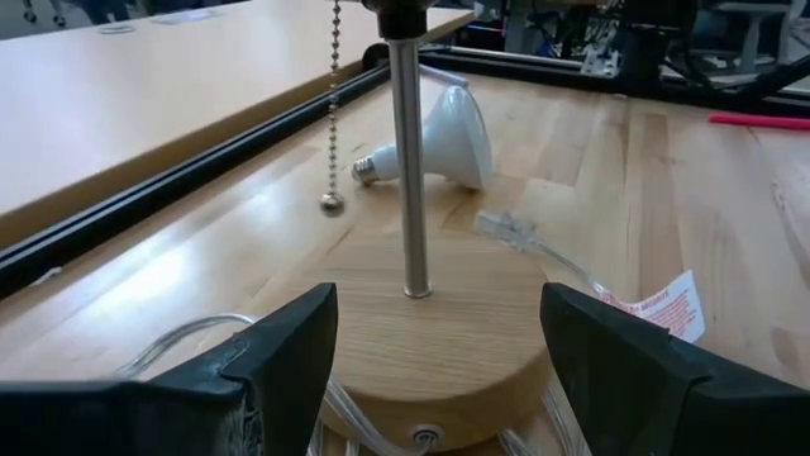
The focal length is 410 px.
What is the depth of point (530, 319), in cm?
20.5
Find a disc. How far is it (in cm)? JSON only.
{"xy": [443, 362], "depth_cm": 18.2}
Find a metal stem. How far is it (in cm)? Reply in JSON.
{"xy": [400, 46], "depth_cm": 16.0}
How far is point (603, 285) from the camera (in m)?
0.29
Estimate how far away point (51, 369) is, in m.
0.24
